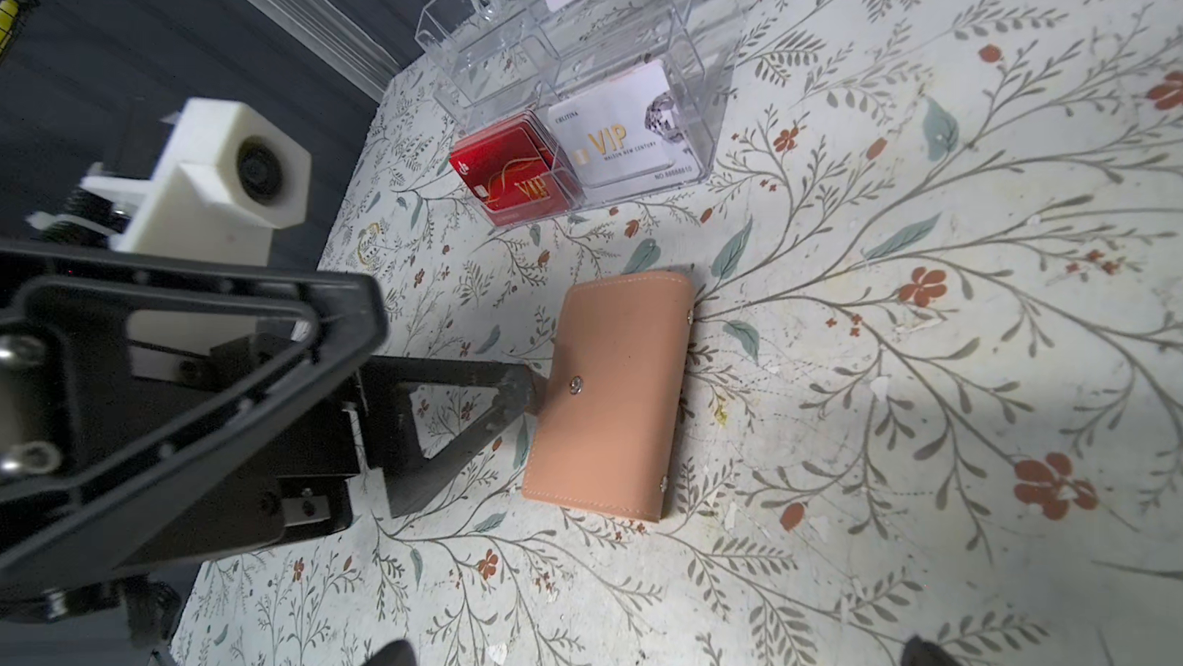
Operator: If the white VIP card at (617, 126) stays put, which way does the floral table cover at (1032, 230) go to reach it, right or left?
1) left 2) right
Robot: 1
Operator: From where the camera sits, is the floral table cover at (1032, 230) closer or farther than the white VIP card?
1) farther 2) closer
Robot: 2
Operator: In this image, would the peach card holder at (602, 443) be right or left of the floral table cover at (1032, 230)?
1) left 2) right
Robot: 1
Operator: If the white VIP card is your reference, is the peach card holder at (602, 443) up or down in this image?
1) up 2) down
Robot: 2
Operator: To drag the floral table cover at (1032, 230) across to the white VIP card, does it go up or down in the image?
1) down 2) up
Robot: 2
